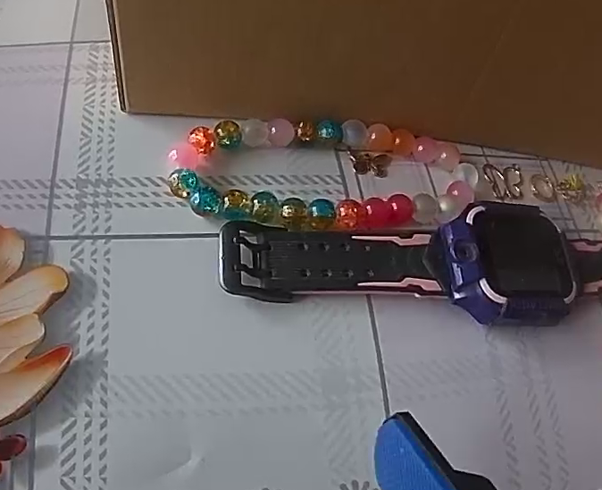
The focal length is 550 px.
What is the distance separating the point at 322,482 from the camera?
0.141m

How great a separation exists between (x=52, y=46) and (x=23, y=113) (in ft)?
0.134

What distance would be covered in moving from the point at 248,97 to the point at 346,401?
0.348ft

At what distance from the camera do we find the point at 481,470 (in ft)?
0.498

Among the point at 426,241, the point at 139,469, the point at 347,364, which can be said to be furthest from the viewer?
the point at 426,241

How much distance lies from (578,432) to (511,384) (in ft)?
0.108

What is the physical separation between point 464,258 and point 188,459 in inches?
4.07

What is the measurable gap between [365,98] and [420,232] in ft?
0.162

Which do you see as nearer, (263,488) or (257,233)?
(263,488)

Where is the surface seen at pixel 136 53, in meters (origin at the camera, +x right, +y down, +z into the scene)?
(-0.051, -0.063, 0.166)

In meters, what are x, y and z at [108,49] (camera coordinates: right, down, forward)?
(-0.077, -0.083, 0.210)

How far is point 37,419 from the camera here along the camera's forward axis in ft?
0.430

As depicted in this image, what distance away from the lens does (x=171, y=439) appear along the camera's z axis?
13.8cm

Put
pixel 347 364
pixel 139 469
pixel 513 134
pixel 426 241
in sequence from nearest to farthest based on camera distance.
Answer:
1. pixel 139 469
2. pixel 347 364
3. pixel 426 241
4. pixel 513 134

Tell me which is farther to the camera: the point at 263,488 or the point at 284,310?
the point at 284,310

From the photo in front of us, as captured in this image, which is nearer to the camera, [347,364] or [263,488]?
[263,488]

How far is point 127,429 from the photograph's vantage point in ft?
0.447

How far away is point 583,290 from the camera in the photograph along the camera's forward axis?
0.605 ft

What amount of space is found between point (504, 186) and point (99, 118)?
158 millimetres

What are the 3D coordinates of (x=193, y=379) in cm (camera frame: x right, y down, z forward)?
(-2.9, 3.8, 14.8)

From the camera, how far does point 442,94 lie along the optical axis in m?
0.189

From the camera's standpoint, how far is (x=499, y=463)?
15.4cm

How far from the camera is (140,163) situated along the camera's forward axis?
18.2 cm
